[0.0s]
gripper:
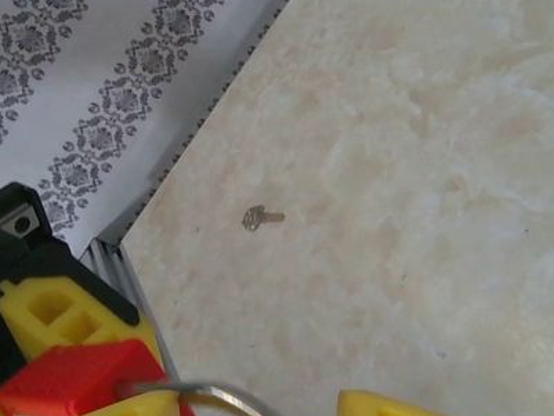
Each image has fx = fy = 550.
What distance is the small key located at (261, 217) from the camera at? 49.1cm.
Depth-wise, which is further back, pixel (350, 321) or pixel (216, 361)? Pixel (216, 361).
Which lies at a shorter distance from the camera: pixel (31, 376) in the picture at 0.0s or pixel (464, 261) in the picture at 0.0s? Pixel (31, 376) in the picture at 0.0s.
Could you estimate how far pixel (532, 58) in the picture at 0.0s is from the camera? 35.8cm.
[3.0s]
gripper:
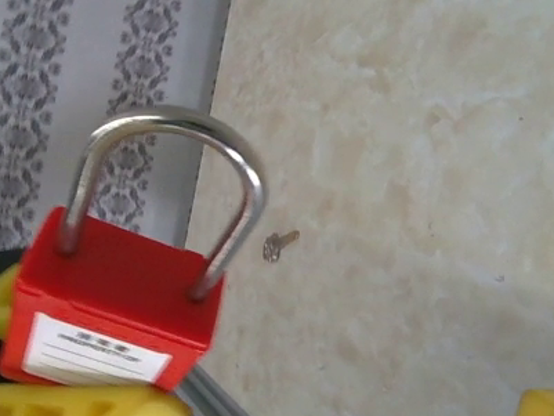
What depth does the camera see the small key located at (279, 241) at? 47.6cm.
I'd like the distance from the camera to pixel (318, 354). 40.4cm.
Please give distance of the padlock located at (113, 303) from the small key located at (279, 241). 37.8cm.
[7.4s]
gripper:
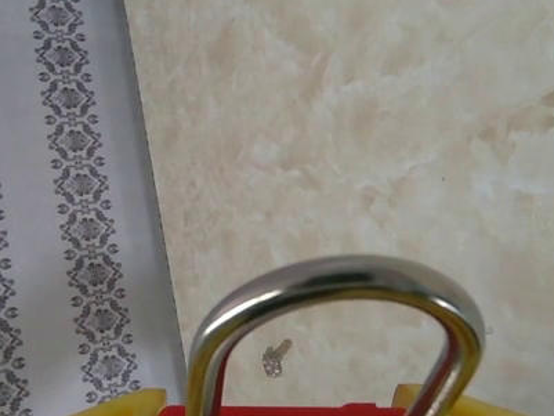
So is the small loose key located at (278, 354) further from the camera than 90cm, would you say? No.
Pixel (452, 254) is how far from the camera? 30.4cm.
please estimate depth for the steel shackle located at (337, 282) 5.4cm.
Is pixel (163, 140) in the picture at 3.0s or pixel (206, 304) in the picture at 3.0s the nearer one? Pixel (206, 304) in the picture at 3.0s.
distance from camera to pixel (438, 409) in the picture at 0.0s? 29.8cm.
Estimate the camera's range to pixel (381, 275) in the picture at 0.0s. 36.7cm.
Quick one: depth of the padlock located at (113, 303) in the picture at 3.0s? 10.0cm.
